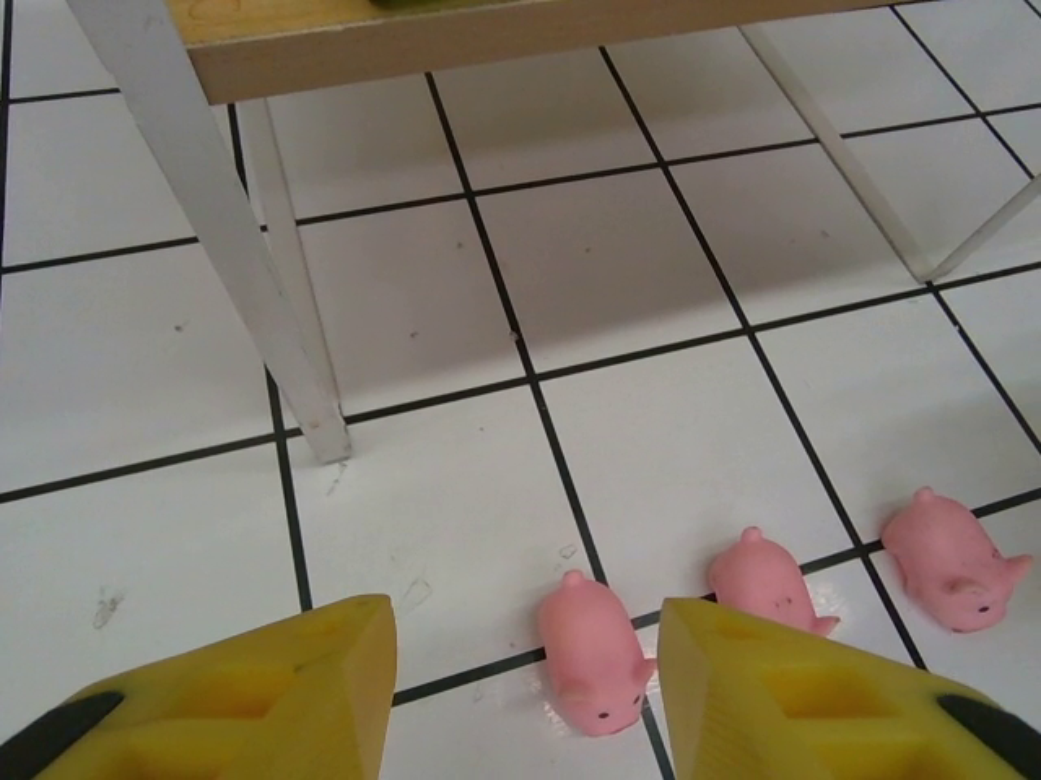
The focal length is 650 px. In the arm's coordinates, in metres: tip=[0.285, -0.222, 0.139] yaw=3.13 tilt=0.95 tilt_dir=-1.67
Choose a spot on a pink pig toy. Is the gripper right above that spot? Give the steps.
Pink pig toy: pixel (960, 577)
Going straight down, the gripper lands at: (475, 685)
Gap right in the image ~ 0.161 m
Gap up in the image ~ 0.033 m
Image right, in the arm's axes = (cos(yaw), sin(yaw)) = (cos(3.13), sin(3.13)) = (-1.000, 0.012)
Image up, in the arm's axes = (-sin(yaw), cos(yaw)) = (-0.012, -1.000)
Move = gap right * image right + gap up * image up = 0.161 * (-1.000, 0.012) + 0.033 * (-0.012, -1.000) = (-0.161, -0.031) m
Goal = tip + move = (0.285, -0.222) + (-0.161, -0.031) = (0.124, -0.253) m
Distance to move = sqrt((-0.161)**2 + (-0.031)**2) = 0.164 m
Lined up (within 0.02 m)? 0.164 >= 0.02, so no
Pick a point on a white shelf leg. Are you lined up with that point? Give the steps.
White shelf leg: pixel (132, 33)
Going straight down, the gripper lands at: (475, 685)
Gap right in the image ~ -0.062 m
Gap up in the image ~ 0.074 m
Image right, in the arm's axes = (cos(yaw), sin(yaw)) = (cos(3.13), sin(3.13)) = (-1.000, 0.012)
Image up, in the arm's axes = (-sin(yaw), cos(yaw)) = (-0.012, -1.000)
Move = gap right * image right + gap up * image up = -0.062 * (-1.000, 0.012) + 0.074 * (-0.012, -1.000) = (0.061, -0.075) m
Goal = tip + move = (0.285, -0.222) + (0.061, -0.075) = (0.346, -0.297) m
Distance to move = sqrt(0.061**2 + (-0.075)**2) = 0.097 m
Lined up (within 0.02 m)? 0.097 >= 0.02, so no
